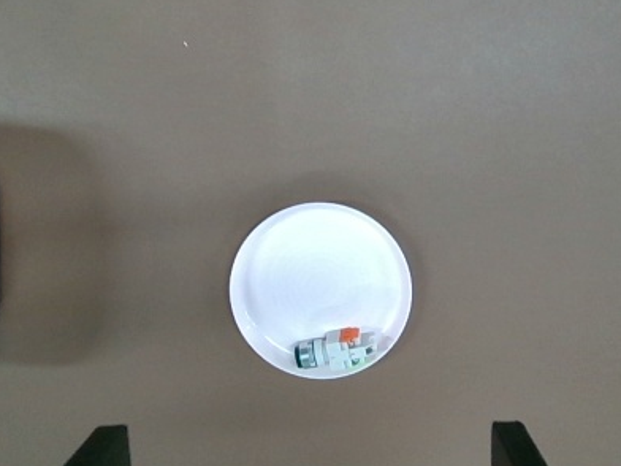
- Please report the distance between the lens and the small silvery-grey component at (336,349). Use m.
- 0.618 metres
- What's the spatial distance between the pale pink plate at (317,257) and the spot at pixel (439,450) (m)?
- 0.250 metres
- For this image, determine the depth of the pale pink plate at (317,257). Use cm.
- 63.1 centimetres
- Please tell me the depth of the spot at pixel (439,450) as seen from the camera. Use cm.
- 66.1 centimetres
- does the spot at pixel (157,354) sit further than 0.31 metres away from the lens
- Yes
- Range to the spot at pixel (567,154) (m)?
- 0.588 metres
